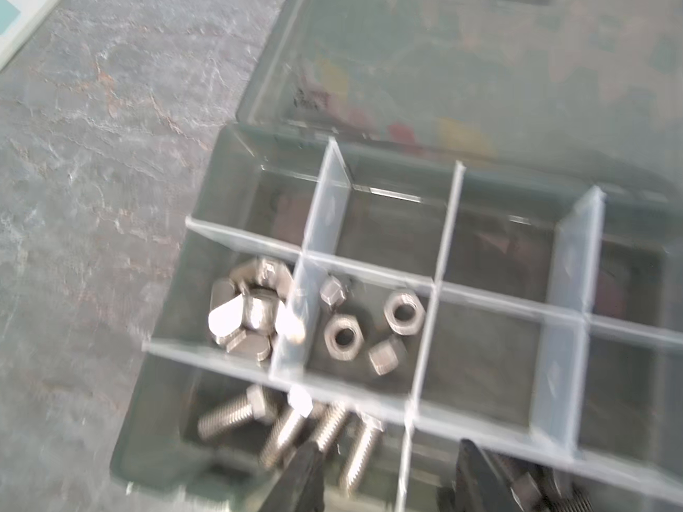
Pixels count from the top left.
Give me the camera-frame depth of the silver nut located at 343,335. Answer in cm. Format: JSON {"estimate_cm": 23.0}
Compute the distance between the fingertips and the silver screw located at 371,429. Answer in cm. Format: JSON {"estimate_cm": 11.4}
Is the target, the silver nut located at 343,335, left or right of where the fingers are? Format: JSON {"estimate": "left"}
